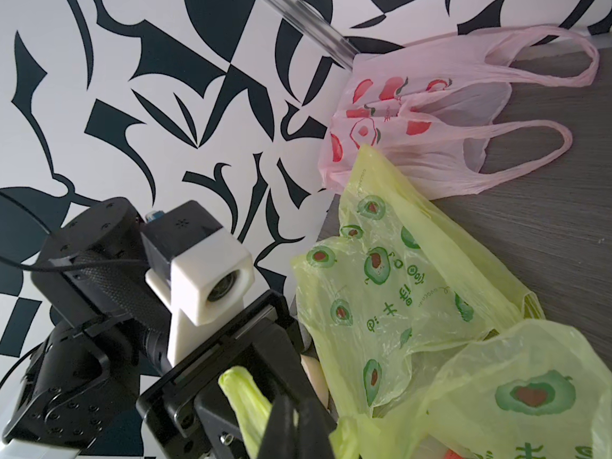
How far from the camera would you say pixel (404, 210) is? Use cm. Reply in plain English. It's 51.6 centimeters away.
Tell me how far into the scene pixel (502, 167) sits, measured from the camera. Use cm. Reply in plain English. Roughly 46.5 centimeters.
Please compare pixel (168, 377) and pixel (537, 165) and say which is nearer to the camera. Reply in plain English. Pixel (168, 377), it seems.
